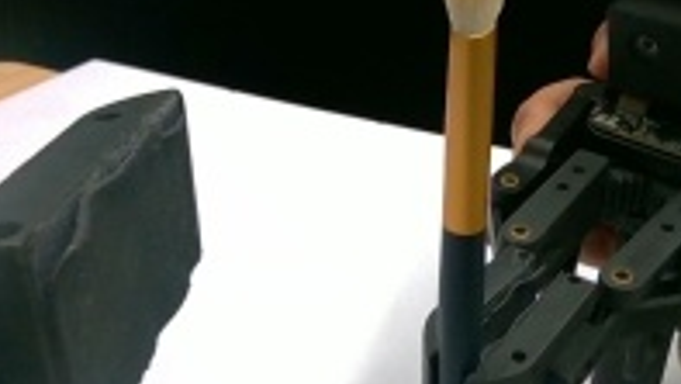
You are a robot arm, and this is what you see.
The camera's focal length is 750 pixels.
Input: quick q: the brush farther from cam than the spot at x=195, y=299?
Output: No.
